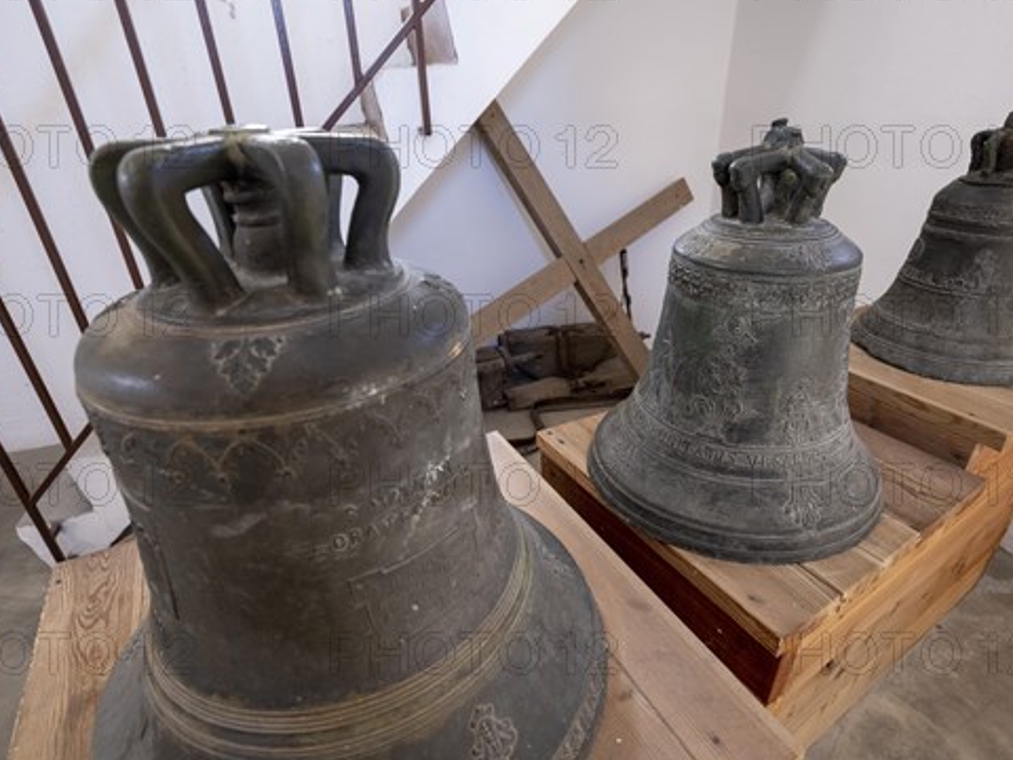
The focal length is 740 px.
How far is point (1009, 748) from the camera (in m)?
1.740
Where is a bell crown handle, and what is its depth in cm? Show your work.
Pixel: (269, 163)
Endpoints: (100, 199), (393, 207)
Size in pixels = √((393 - 100)² + (207 - 199)²) = 293 px
True size ≈ 26.3 cm
Distance from the camera = focal length · true size / size in pixels = 740 · 26.3 / 293 = 66.4 cm
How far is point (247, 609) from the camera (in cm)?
75.6
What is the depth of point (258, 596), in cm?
74.7
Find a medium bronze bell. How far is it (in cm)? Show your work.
Pixel: (750, 378)
Endpoints: (724, 556), (784, 121)
Size in pixels = √((784 - 724)² + (556 - 121)²) = 439 px
True size ≈ 72.9 cm
Distance from the camera = focal length · true size / size in pixels = 740 · 72.9 / 439 = 122.9 cm
